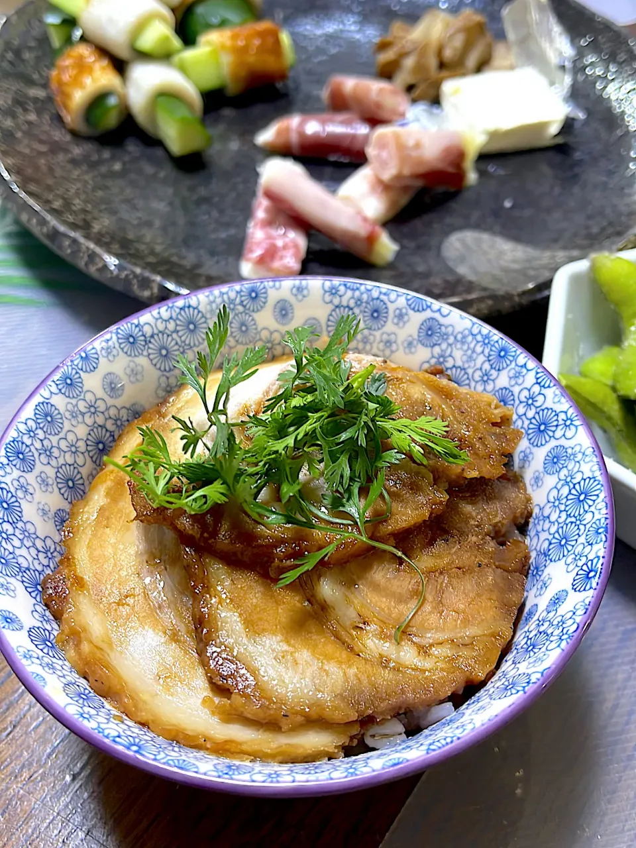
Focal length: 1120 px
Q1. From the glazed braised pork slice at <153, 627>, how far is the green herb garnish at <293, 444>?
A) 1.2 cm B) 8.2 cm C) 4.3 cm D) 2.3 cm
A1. C

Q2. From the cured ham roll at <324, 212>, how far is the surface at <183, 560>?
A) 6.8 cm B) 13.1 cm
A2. B

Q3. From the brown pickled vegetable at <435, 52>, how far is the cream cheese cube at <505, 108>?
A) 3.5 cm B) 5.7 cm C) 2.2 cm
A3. A

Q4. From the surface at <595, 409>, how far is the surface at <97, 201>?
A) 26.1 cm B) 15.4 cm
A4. B

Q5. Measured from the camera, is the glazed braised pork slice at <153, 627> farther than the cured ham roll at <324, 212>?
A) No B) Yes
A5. A

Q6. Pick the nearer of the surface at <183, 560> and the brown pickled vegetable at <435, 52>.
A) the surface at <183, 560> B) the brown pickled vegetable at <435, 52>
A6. A

